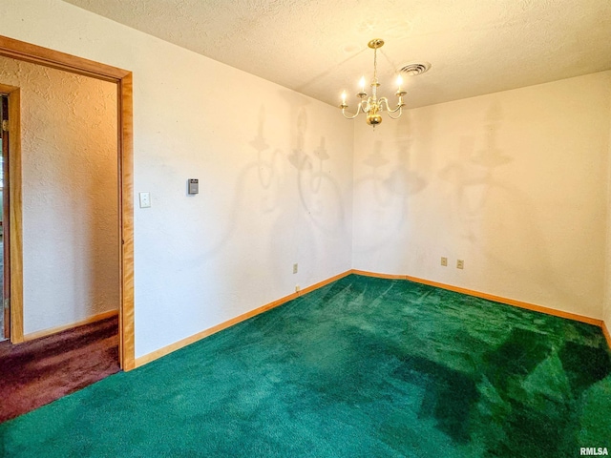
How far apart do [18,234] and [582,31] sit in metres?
4.59

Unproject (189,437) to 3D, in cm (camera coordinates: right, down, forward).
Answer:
(-61, 109, 153)

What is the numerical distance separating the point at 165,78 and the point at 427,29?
6.39ft

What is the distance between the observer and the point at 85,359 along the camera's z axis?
2.27 m

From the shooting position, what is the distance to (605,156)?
2811 mm

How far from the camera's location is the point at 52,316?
2.68 meters

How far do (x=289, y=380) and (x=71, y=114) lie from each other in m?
2.99

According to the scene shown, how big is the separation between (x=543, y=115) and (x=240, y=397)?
12.8ft

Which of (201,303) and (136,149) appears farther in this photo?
(201,303)

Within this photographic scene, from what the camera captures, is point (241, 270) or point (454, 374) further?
point (241, 270)

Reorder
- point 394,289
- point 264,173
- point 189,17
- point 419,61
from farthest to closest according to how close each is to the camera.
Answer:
point 394,289
point 264,173
point 419,61
point 189,17

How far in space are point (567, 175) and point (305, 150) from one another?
9.09 ft

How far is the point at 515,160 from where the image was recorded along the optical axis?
3.29 meters

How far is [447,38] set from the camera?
7.08ft

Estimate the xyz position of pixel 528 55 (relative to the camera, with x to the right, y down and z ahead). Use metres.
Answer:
(1.85, -1.44, 2.43)

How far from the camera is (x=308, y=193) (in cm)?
365

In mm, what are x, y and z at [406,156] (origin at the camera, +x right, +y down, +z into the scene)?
(1413, -1011, 4109)

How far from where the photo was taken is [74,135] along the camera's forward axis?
2.72 m

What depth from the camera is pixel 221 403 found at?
179 cm

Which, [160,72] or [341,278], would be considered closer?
[160,72]

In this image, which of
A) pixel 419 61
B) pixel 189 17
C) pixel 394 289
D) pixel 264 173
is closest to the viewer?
pixel 189 17

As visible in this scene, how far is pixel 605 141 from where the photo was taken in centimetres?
280

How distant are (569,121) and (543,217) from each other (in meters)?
0.98
